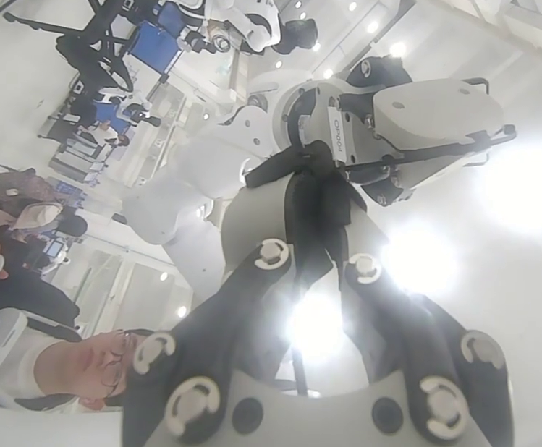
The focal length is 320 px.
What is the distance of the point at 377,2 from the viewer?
229.85 inches

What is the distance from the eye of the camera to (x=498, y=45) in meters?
4.375

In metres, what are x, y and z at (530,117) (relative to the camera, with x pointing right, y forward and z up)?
(3.681, 3.851, 1.498)

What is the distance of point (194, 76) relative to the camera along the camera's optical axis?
634.4cm

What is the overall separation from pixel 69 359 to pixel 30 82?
10.332 ft

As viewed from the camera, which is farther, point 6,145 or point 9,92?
point 6,145

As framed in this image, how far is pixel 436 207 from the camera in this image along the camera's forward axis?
4472 mm

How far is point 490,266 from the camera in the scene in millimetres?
3863

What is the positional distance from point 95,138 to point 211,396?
5726mm

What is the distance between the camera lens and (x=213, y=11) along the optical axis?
73.69 inches

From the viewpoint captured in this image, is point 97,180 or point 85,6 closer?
point 85,6

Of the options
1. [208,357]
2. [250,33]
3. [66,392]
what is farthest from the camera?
[250,33]

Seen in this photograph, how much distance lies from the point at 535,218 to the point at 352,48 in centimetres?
471.6

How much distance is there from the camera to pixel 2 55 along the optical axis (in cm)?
238.3

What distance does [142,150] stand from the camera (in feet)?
20.299

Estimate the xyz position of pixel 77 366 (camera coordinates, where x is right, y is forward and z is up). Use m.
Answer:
(-0.459, 0.948, -0.340)

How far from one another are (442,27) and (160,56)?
4860mm
